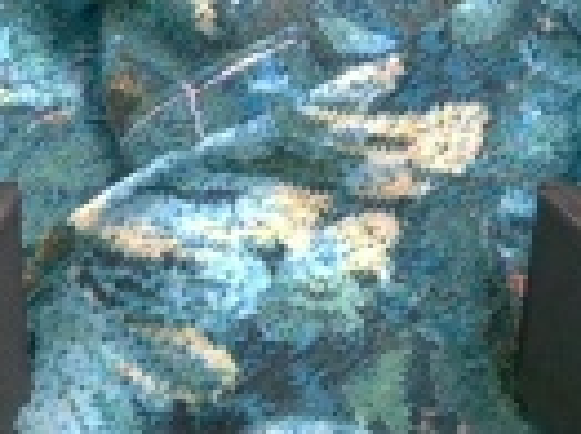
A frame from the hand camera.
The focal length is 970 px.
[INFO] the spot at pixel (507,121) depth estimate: 113 millimeters
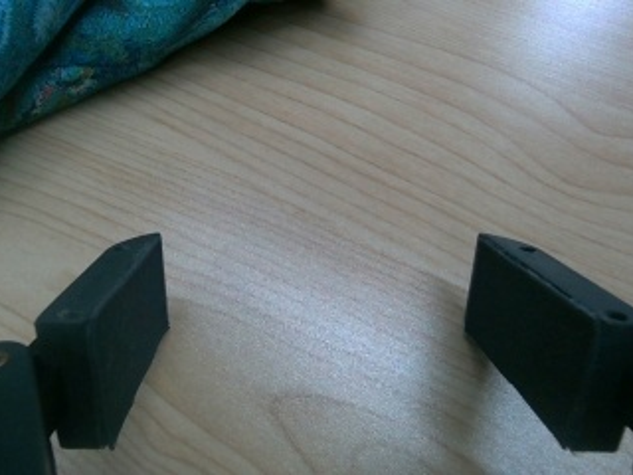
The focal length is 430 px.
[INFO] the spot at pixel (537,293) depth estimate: 75 millimeters
